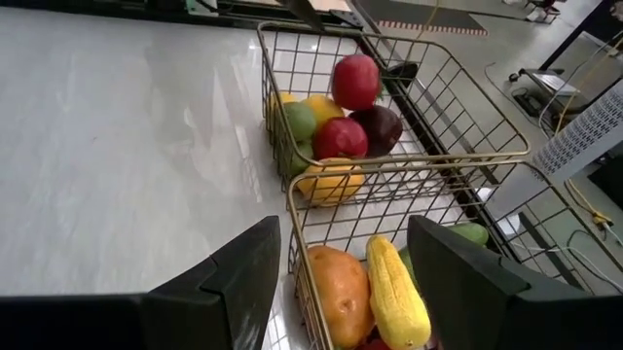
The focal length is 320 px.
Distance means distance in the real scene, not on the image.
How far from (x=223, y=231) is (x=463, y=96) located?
2.605 meters

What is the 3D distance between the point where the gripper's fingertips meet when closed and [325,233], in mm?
264

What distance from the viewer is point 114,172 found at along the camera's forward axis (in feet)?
1.142

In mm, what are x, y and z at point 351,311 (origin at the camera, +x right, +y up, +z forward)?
(31, -113, 261)

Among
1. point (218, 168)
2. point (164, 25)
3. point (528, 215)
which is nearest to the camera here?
point (218, 168)

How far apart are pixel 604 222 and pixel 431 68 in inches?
63.22

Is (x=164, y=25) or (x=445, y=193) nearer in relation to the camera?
(x=445, y=193)

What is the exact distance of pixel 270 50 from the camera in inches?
22.73

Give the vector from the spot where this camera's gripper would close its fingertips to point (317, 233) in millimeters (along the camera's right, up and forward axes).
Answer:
(-6, -48, 257)

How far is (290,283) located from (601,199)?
2.662 meters

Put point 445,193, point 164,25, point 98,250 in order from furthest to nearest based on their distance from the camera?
point 164,25, point 445,193, point 98,250

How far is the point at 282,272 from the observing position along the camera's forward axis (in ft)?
1.073

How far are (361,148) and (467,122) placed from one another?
83.52 inches

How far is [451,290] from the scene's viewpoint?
7.8cm

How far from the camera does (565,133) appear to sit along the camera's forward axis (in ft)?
4.367

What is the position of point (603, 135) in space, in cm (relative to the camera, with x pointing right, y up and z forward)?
(110.6, 15.5, 119.3)

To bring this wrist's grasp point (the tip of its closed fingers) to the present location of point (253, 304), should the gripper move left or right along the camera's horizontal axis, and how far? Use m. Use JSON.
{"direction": "left", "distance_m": 0.025}

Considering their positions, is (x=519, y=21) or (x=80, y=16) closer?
(x=80, y=16)

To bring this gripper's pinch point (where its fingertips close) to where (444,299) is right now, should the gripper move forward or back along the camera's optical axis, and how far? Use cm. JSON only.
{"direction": "back", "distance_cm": 2.7}

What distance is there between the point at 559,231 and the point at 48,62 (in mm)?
2234

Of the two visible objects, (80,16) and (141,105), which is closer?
(141,105)

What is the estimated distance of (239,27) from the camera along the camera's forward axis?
597mm

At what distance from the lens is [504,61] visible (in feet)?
10.328

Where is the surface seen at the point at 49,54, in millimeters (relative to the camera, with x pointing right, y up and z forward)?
(-367, 168, 432)

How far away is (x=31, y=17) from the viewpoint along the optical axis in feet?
1.543

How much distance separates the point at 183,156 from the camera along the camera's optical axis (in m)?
0.386

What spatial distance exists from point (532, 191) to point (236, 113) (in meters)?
1.527
